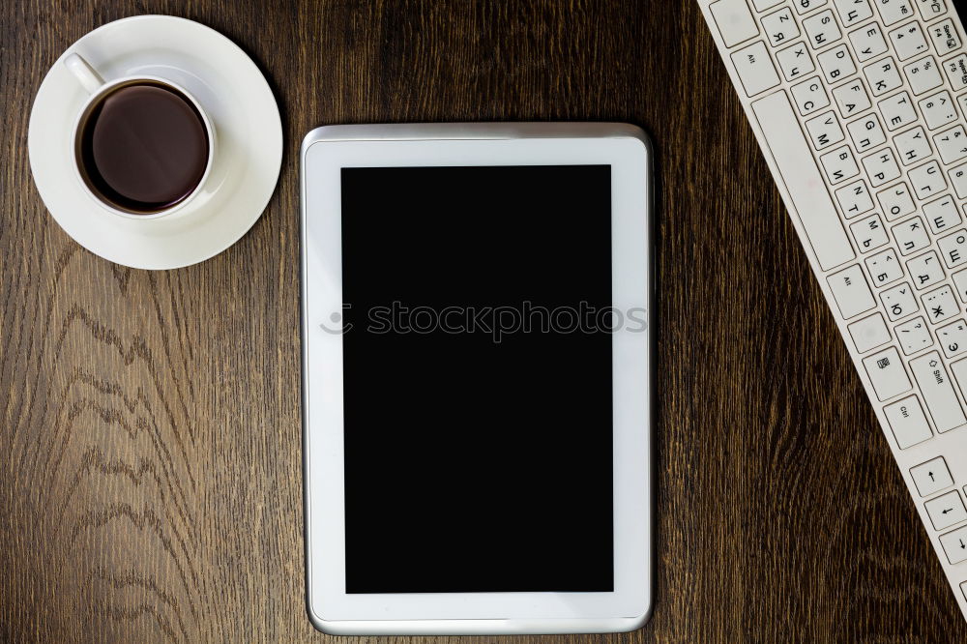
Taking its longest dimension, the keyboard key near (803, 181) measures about 93 millimetres.
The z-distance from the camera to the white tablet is 405 millimetres.
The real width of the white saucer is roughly 127 millimetres.
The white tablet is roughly 175 millimetres across.
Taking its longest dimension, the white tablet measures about 258 millimetres.
